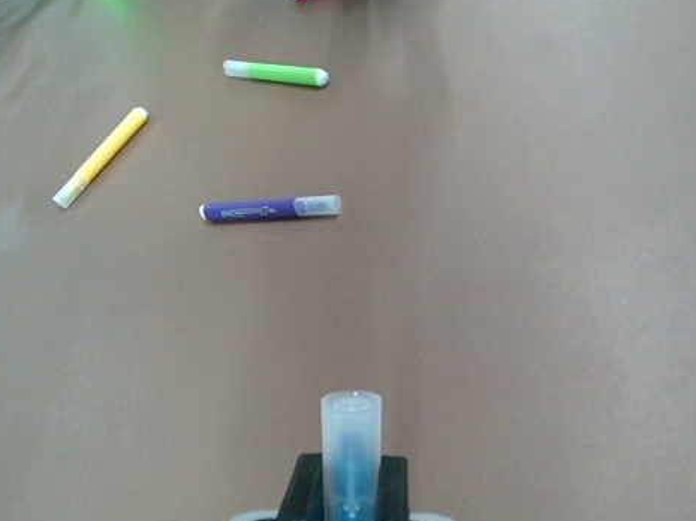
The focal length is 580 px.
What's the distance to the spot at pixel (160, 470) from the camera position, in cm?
40.5 cm.

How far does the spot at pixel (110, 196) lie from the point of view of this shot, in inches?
23.6 in.

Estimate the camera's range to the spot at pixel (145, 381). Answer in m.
0.454 m.

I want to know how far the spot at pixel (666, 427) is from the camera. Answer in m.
0.291 m.

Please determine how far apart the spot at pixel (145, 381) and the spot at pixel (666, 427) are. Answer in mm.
362 mm.

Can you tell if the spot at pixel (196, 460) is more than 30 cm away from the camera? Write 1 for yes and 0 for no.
1

